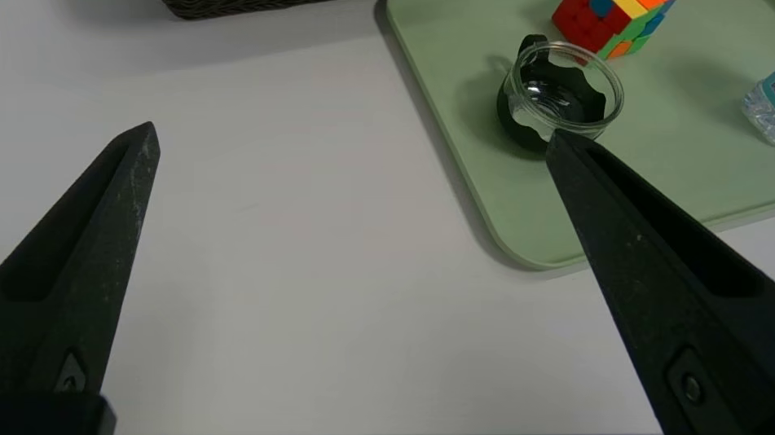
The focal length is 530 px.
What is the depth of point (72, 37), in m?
0.412
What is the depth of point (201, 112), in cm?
38.4
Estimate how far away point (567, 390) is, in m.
0.300
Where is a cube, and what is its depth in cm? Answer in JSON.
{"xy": [609, 13], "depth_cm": 39.9}
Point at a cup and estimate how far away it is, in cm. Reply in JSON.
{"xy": [562, 88], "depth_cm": 39.0}
